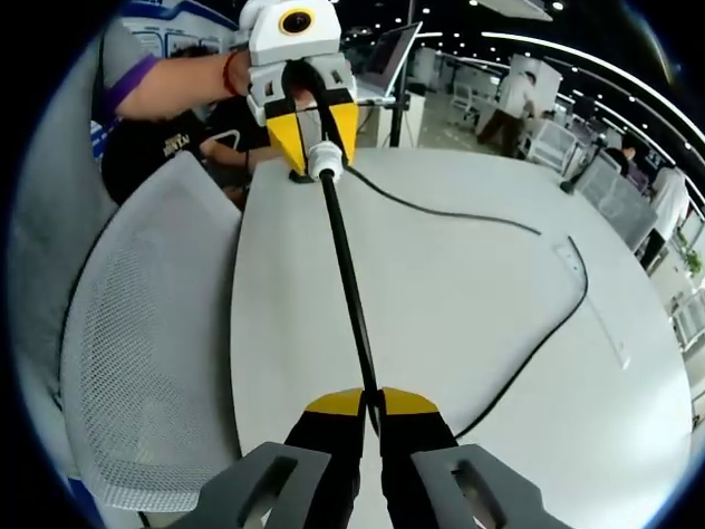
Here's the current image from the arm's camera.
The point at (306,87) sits 173 millimeters from the camera.
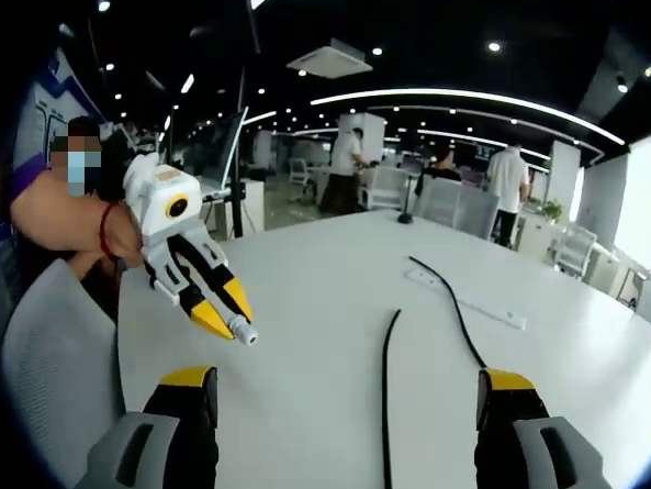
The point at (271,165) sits 5390 millimeters from the camera.
